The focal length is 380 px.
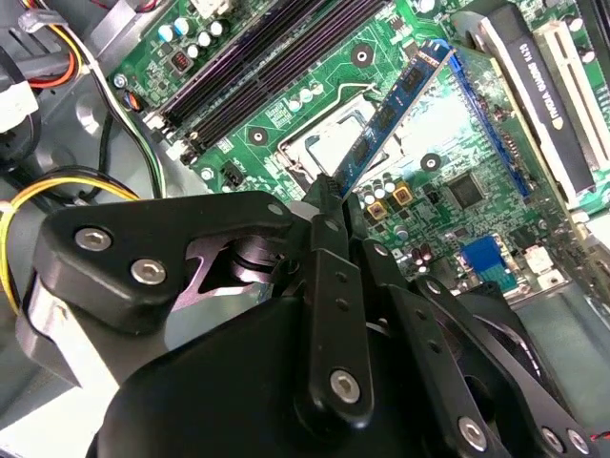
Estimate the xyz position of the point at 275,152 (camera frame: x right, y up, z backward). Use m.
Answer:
(-0.017, 0.045, -0.230)

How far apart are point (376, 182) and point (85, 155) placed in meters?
0.199

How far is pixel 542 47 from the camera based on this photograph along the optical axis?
0.184 meters

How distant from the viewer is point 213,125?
0.736ft

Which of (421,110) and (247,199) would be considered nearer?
(247,199)

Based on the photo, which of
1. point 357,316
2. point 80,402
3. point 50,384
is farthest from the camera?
point 50,384

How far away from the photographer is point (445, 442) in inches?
2.48

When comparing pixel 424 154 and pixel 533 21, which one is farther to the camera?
pixel 424 154

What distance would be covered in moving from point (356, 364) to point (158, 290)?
1.58 inches

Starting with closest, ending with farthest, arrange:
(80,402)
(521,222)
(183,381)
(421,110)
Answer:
(183,381) → (80,402) → (421,110) → (521,222)

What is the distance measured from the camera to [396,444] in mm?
67

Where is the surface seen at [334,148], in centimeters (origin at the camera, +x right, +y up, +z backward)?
(1.8, 4.6, -22.4)

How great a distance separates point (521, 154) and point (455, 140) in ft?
0.174

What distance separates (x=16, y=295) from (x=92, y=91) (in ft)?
0.424

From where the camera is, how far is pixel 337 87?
21.1 cm

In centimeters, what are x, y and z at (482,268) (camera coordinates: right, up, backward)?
(11.2, -2.7, -23.6)

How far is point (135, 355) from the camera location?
70mm

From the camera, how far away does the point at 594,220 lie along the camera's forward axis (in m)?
0.235

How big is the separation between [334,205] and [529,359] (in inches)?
4.55

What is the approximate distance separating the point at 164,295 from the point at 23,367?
0.630 ft

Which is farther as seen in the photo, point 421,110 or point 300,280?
point 421,110

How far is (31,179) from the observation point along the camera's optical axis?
0.885 ft

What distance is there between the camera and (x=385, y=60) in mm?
201
